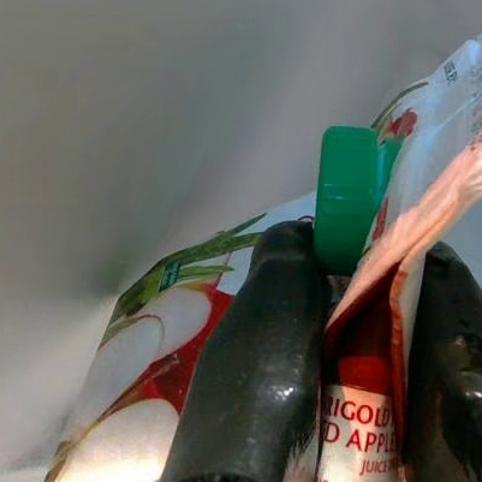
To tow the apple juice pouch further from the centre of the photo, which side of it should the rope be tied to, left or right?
right
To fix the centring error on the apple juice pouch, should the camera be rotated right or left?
right
